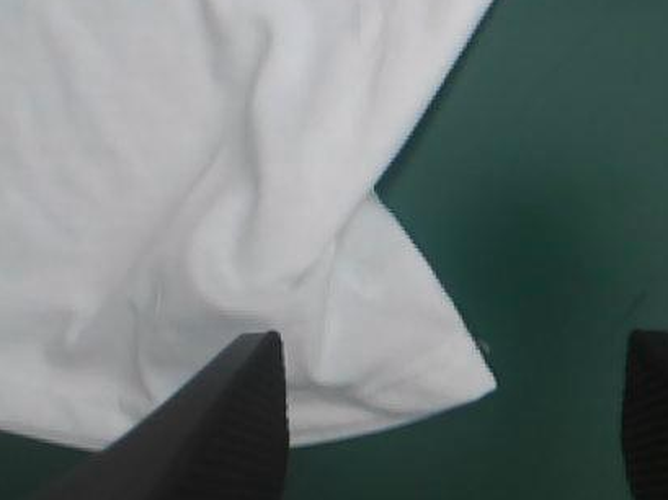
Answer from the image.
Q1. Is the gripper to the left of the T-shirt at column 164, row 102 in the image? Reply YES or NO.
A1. NO

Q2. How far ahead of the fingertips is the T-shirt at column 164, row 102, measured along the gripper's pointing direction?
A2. Approximately 0.183 meters

